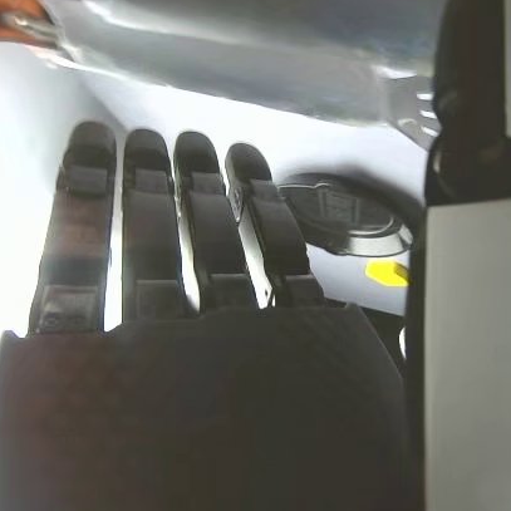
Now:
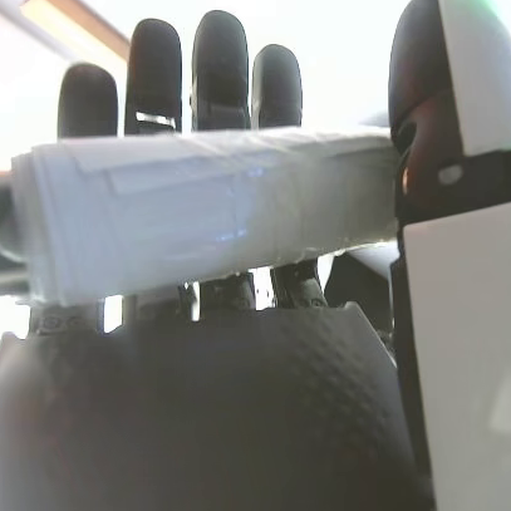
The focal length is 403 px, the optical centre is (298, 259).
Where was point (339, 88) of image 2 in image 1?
[327, 141]
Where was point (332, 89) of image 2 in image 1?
[320, 140]
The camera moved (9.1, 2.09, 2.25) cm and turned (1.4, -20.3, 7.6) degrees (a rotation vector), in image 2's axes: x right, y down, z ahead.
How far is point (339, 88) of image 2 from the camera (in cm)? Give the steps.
In image 1: (327, 141)
Lens distortion: small
Corrected for the turn = (327, 141) rotated by (-1.4, 20.3, -7.6) degrees = (462, 129)
Shift in x = 462 - 339 = 123 px
Pixels from centre = 462 - 298 = 164 px
Depth = (focal length * move right - pixels from centre * move ahead) / shift = (403 * 9.1 - 164 * 2.25) / 123 = (3667.3 - 369) / 123 = 3298.3 / 123 = 26.8 cm
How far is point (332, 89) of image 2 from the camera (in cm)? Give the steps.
In image 1: (320, 140)
Lens distortion: small
Corrected for the turn = (320, 140) rotated by (-1.4, 20.3, -7.6) degrees = (454, 130)
Shift in x = 454 - 332 = 122 px
Pixels from centre = 454 - 298 = 156 px
Depth = (focal length * move right - pixels from centre * move ahead) / shift = (403 * 9.1 - 156 * 2.25) / 122 = (3667.3 - 351) / 122 = 3316.3 / 122 = 27.2 cm
